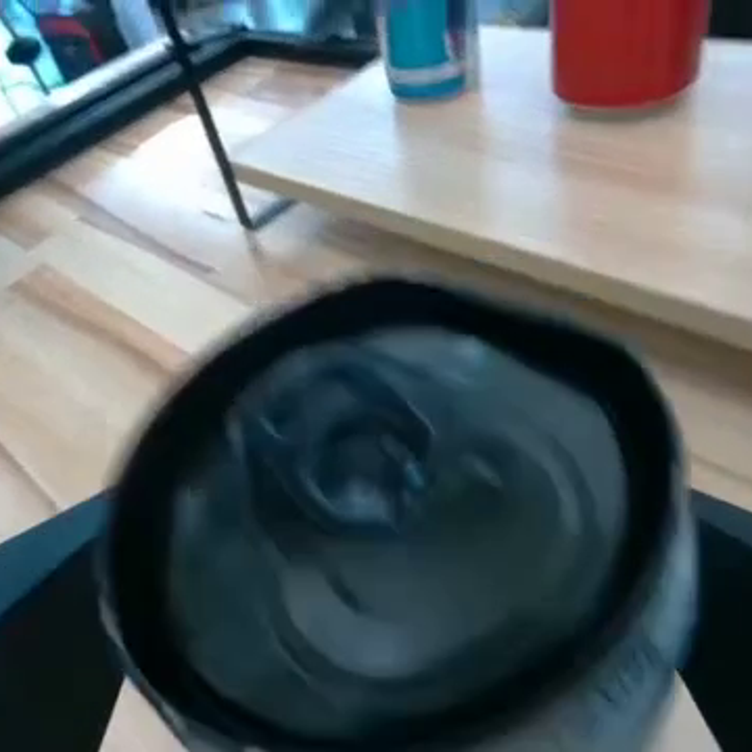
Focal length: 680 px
right or left: to end up in the horizontal centre of the frame, which way does the red can at pixel (625, 40) move? left
For the blue-tabbed slim can at pixel (416, 40), the stationary target, which direction must the red can at pixel (625, 40) be moved horizontally in the image? left
Which vertical direction in image space increases the gripper's clearance from the red can at pixel (625, 40)? down
